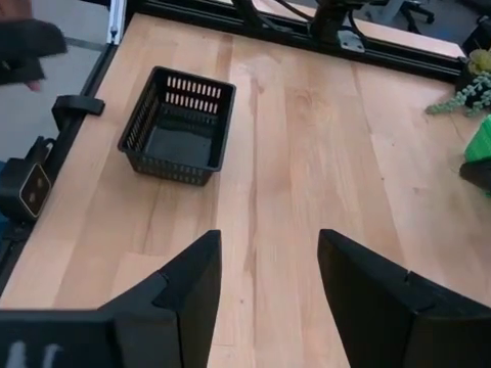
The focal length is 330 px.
the black basket seen at [173, 139] L/R = left
the black basket seen at [173, 139] distance along gripper axis = 0.334 m
